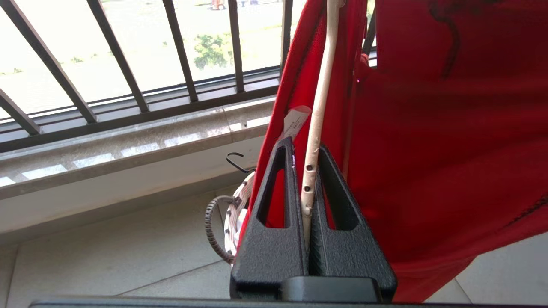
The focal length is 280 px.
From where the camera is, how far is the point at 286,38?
2.406ft

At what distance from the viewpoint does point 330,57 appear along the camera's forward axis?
120 mm

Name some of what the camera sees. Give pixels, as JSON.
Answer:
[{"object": "basket", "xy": [233, 210]}]

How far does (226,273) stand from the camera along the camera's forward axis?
81.9cm
